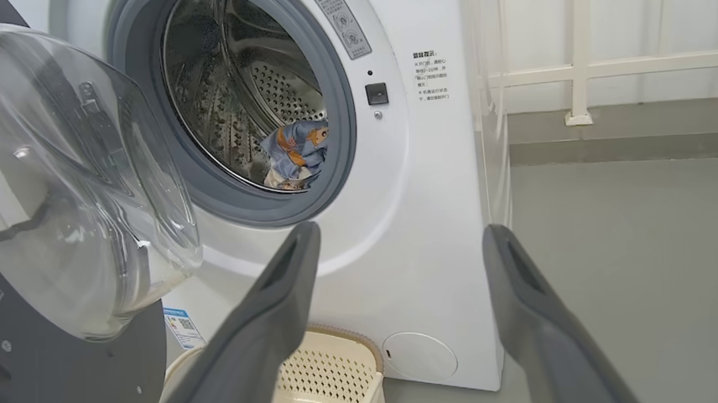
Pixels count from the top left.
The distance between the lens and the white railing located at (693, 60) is 0.891m.
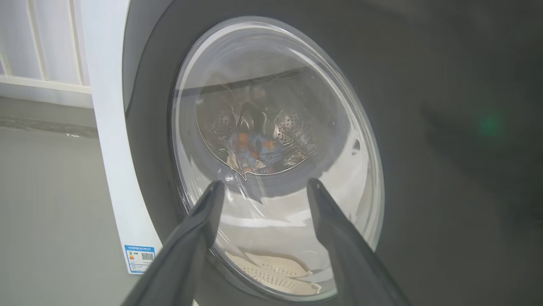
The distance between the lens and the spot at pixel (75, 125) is 0.949m.
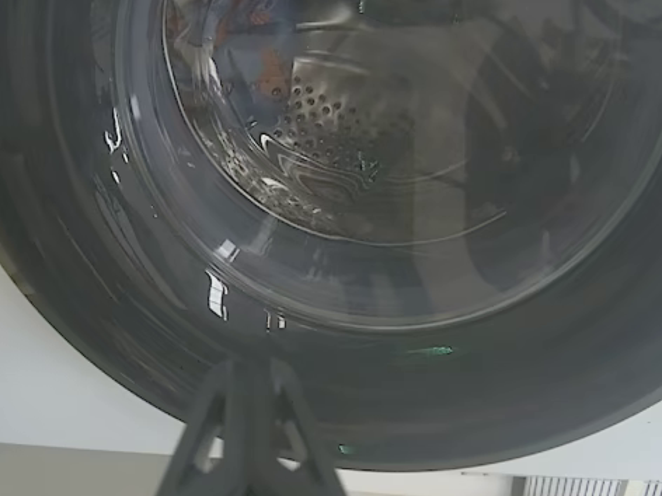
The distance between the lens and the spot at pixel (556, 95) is 0.371m.
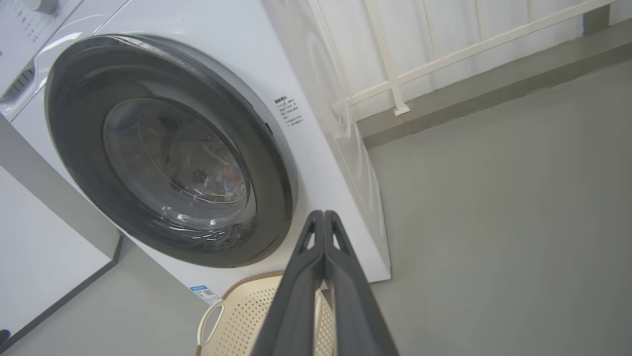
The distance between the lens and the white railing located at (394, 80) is 1.003m.
